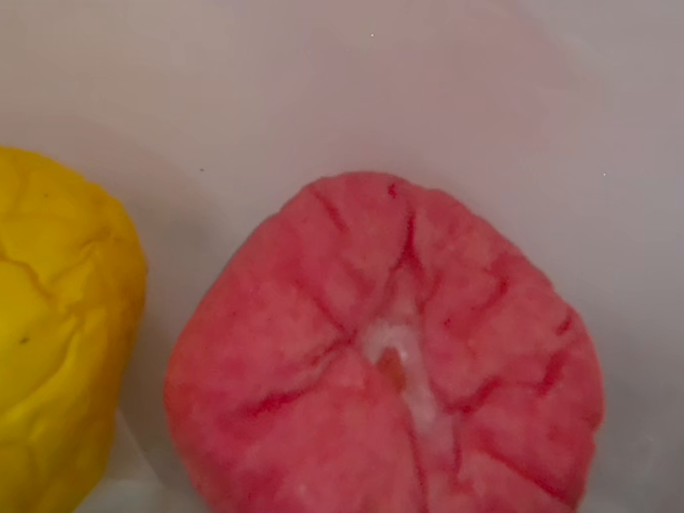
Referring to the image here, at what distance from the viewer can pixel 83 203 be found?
0.399 feet

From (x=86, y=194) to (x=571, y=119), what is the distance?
0.439 feet

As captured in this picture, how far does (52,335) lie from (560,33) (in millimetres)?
168

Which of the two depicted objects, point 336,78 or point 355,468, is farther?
point 336,78

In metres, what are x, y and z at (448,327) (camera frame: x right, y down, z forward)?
(0.017, 0.010, 0.109)

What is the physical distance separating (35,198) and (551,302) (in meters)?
0.090

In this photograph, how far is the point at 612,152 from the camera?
0.610 ft

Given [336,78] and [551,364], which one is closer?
[551,364]

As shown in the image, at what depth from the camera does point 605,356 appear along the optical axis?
0.535 feet

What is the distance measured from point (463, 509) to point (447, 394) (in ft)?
0.049

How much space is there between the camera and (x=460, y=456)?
10.1 centimetres

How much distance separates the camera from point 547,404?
105 mm

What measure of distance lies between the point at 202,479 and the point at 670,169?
0.482 feet

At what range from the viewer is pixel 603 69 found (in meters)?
0.198

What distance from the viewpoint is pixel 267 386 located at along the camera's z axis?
102 millimetres

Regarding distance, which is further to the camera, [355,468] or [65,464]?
[65,464]

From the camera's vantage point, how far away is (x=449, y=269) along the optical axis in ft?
0.372

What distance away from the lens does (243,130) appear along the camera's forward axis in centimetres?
18.6

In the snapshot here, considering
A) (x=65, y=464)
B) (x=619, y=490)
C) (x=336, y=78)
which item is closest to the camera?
(x=65, y=464)

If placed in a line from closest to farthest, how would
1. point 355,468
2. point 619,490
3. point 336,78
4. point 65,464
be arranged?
point 355,468, point 65,464, point 619,490, point 336,78

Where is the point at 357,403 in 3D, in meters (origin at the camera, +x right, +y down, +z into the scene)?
(0.002, 0.020, 0.101)

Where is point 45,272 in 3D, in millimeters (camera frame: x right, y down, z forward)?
(-50, 2, 110)
